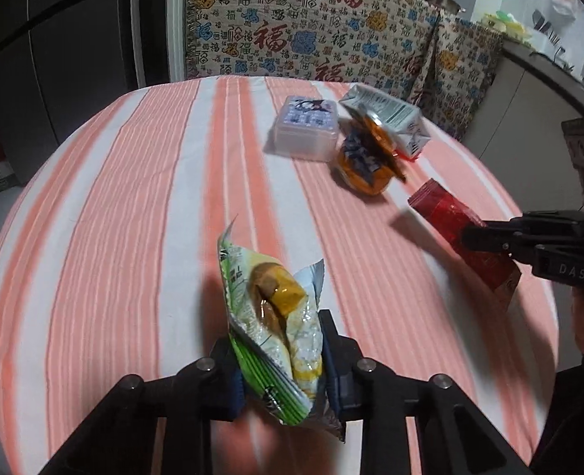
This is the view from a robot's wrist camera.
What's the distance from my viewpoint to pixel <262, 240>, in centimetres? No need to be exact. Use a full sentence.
Pixel <262, 240> is at a depth of 16 cm.
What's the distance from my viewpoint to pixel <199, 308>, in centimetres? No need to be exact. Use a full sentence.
Pixel <199, 308> is at a depth of 12 cm.
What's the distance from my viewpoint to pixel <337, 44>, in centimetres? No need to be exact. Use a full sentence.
Pixel <337, 44> is at a depth of 72 cm.
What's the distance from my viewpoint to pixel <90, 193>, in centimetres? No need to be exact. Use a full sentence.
Pixel <90, 193> is at a depth of 16 cm.
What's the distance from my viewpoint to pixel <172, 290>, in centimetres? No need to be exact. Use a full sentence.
Pixel <172, 290> is at a depth of 13 cm.
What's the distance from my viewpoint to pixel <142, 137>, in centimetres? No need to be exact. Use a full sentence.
Pixel <142, 137> is at a depth of 21 cm.
